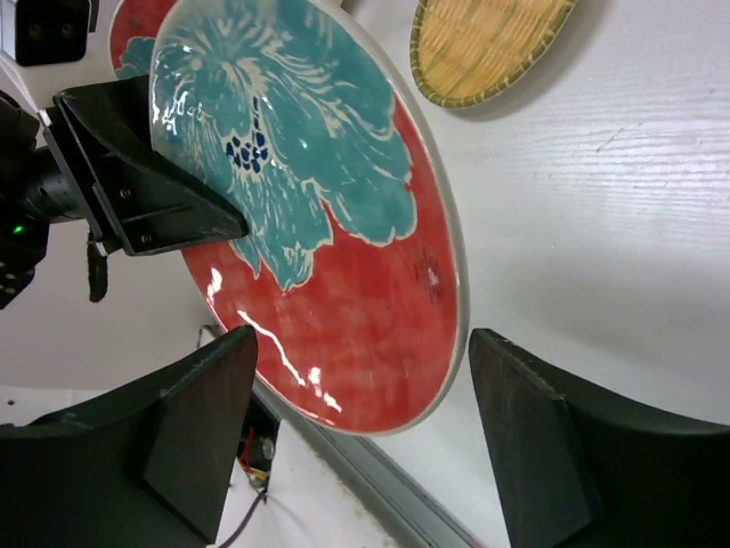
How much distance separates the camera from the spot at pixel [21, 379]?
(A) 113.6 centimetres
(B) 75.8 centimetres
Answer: B
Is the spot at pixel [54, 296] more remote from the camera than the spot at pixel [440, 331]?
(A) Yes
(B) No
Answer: A
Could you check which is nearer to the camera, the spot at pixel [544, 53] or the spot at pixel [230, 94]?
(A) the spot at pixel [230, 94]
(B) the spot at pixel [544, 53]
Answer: A
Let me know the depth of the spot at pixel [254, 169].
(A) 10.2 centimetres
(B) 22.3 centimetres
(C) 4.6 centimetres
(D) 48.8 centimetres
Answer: B
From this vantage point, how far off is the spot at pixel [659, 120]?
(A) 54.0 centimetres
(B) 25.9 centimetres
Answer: B
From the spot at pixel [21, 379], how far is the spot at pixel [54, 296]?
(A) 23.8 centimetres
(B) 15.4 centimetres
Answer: B
